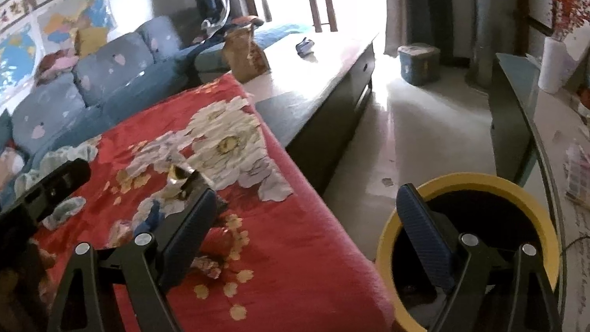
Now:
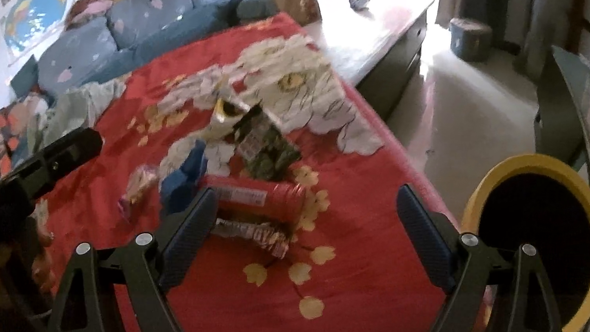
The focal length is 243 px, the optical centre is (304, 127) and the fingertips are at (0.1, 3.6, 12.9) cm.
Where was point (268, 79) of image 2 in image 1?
[210, 143]
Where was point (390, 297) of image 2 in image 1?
[289, 302]
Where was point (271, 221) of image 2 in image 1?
[208, 254]
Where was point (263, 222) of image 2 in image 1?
[203, 255]
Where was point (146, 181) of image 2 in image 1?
[123, 232]
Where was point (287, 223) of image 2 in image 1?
[220, 255]
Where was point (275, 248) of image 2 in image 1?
[211, 271]
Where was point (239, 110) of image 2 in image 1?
[187, 173]
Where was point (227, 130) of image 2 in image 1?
[178, 190]
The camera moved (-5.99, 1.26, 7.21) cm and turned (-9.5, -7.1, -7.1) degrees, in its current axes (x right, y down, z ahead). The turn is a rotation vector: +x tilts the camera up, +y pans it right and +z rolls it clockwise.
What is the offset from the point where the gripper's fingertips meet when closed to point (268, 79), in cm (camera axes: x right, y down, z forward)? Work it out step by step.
In image 1: (210, 143)
Lens distortion: too large to triangulate
Estimated depth ≈ 34.5 cm
Right of the camera ≈ -5.2 cm
Down from the camera ≈ -7.0 cm
From the fingertips = (right, down, depth) - fingertips = (-5.2, -7.0, 34.5) - (0.1, 3.6, 12.9) = (-5.3, -10.6, 21.6) cm
Between the fingers? no
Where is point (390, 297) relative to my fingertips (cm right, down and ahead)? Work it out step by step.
In image 1: (289, 302)
Lens distortion: too large to triangulate
Estimated depth ≈ 11.8 cm
Right of the camera ≈ 5.4 cm
Down from the camera ≈ 10.7 cm
From the fingertips = (right, down, depth) - fingertips = (5.4, 10.7, 11.8) - (0.1, 3.6, 12.9) = (5.3, 7.1, -1.1) cm
Between the fingers? no
